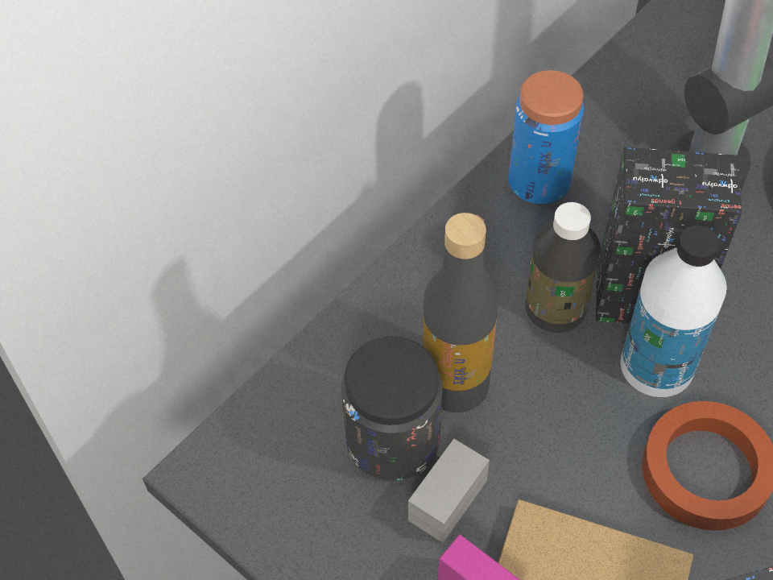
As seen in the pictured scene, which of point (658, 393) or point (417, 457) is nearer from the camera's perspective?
point (417, 457)

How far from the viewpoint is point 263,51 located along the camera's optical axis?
1073 millimetres

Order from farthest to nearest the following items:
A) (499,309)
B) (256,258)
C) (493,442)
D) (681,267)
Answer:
(256,258), (499,309), (493,442), (681,267)

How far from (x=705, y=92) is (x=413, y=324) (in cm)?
33.7

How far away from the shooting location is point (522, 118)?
1101 mm

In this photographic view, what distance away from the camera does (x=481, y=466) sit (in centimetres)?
98.7

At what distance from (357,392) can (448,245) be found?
144mm

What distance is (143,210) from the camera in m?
1.07

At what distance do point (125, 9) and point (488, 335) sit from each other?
1.242ft

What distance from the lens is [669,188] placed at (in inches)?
38.20

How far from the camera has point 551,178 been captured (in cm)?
114.8

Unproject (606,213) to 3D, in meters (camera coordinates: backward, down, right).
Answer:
(-1.180, -0.075, 0.216)

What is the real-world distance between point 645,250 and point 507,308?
0.520ft

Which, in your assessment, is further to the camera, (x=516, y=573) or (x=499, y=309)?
(x=499, y=309)

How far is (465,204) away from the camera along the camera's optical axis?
118.9 cm

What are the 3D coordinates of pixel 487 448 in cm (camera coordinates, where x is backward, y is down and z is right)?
(-104.1, 13.7, 8.7)

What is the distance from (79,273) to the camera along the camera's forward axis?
1.04 metres
